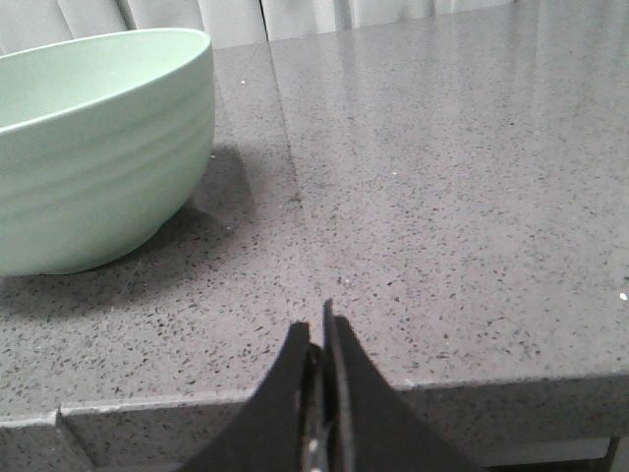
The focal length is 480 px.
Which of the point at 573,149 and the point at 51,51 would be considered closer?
the point at 573,149

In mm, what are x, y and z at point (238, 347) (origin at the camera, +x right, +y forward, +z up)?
(-31, 207, -52)

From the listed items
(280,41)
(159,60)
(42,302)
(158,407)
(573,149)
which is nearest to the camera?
(158,407)

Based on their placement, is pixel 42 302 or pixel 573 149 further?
pixel 573 149

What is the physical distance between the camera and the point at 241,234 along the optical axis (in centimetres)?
28.2

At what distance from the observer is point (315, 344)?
9.9 centimetres

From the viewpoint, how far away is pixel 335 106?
0.441 m

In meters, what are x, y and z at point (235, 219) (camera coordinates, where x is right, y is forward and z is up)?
(-0.047, 0.297, 0.003)

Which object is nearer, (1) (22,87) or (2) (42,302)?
(2) (42,302)

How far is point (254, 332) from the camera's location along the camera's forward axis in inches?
8.37

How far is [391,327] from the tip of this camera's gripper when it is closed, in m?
0.093

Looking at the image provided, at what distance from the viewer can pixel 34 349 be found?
225 mm

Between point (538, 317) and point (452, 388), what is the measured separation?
0.050 m

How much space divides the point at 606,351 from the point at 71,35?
2.631 feet

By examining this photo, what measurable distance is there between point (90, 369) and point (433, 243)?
0.170 metres

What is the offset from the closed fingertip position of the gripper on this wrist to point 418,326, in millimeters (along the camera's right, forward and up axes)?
(41, 85, -11)

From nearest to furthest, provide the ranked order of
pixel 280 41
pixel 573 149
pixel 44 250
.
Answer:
pixel 44 250 < pixel 573 149 < pixel 280 41

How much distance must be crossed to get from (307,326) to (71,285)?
0.202 meters

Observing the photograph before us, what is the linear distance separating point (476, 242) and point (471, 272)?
0.079ft

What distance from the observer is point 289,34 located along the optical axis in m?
0.730

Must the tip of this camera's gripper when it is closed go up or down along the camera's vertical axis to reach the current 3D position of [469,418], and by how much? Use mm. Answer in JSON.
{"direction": "down", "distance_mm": 41}

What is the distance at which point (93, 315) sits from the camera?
240 mm

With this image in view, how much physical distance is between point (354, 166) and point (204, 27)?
1.658 feet

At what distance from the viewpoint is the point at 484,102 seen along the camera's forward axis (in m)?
0.394

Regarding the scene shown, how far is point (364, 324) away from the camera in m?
0.207

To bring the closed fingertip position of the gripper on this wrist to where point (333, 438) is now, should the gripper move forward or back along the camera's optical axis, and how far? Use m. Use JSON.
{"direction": "back", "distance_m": 0.026}

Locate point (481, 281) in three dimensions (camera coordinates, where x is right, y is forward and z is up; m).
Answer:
(0.076, 0.219, -0.026)
